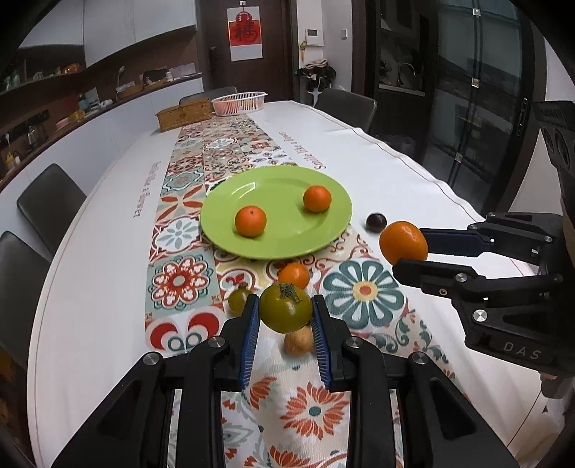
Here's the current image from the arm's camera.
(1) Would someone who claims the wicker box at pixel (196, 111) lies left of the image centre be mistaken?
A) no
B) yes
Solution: A
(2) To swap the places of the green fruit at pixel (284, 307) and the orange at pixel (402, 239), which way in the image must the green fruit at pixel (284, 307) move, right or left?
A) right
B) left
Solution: A
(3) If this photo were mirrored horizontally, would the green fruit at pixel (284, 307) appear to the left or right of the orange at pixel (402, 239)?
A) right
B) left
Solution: A
